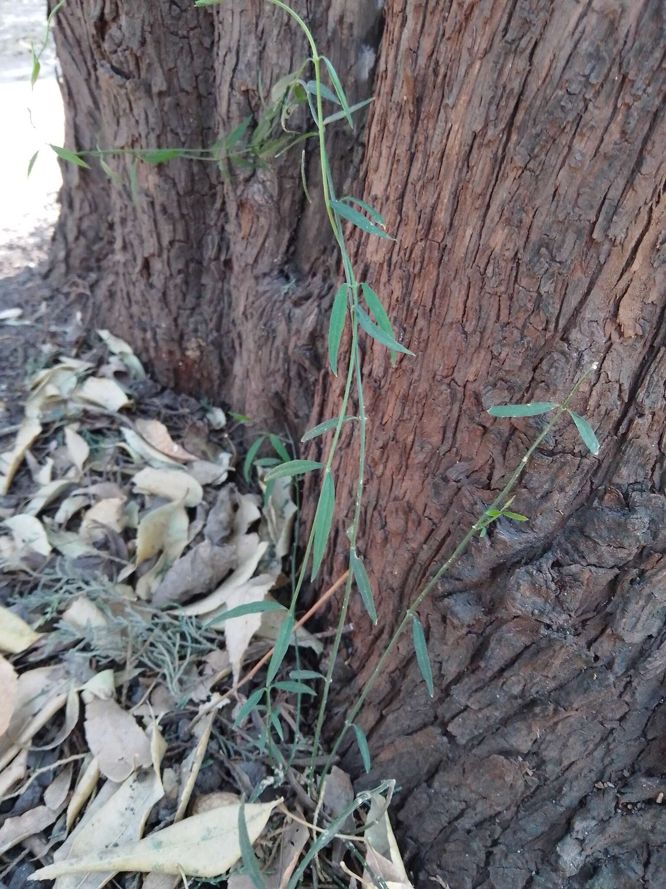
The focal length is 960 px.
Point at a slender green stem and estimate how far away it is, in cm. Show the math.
Location: (447, 564)
Opposite edges: (319, 785), (592, 365)
Apparent span = √((592 − 319)² + (785 − 365)²) = 501 px
Physical span ≈ 22.6 cm
Distance = focal length × physical span / apparent span = 960 × 22.6 / 501 = 43.3 cm
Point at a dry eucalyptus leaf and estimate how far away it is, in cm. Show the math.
Location: (177, 846)
Opposite edges: (28, 878), (281, 800)
Apparent span = √((281 − 28)² + (878 − 800)²) = 265 px
Physical span ≈ 12.7 cm
Distance = focal length × physical span / apparent span = 960 × 12.7 / 265 = 46.0 cm
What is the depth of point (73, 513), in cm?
62.1
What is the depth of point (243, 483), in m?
0.64
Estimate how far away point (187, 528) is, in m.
0.60
